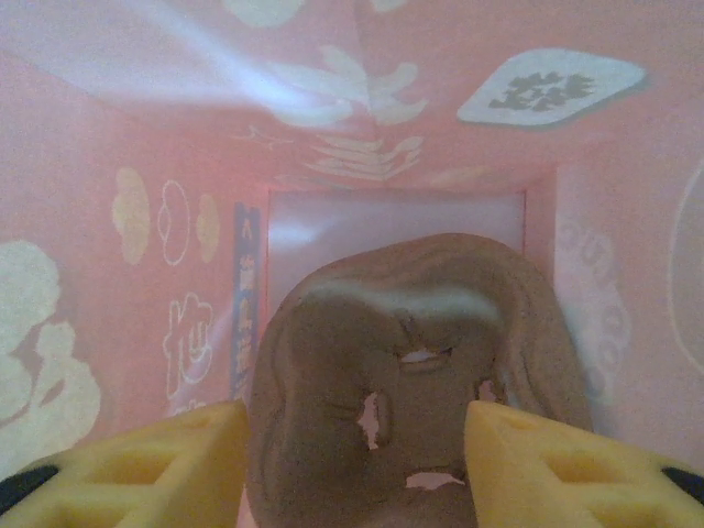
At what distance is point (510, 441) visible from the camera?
0.236 ft

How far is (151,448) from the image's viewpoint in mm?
71

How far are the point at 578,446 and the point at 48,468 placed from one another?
0.275 feet

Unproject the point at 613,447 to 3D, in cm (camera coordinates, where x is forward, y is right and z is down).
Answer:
(7.1, 4.3, 3.1)

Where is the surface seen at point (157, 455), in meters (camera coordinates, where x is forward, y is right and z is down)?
(0.071, -0.033, 0.032)

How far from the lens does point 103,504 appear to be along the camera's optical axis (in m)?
0.06

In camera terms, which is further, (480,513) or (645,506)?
(480,513)

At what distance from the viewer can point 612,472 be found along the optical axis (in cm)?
6.6

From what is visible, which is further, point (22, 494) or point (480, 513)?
point (480, 513)

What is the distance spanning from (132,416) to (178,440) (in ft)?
0.15

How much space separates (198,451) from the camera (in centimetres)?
6.9

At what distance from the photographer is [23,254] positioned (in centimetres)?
7.8

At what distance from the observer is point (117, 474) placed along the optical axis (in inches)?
2.73

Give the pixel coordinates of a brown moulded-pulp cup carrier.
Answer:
(418,331)

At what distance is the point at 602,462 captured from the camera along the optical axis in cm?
6.8

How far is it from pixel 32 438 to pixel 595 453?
100 millimetres
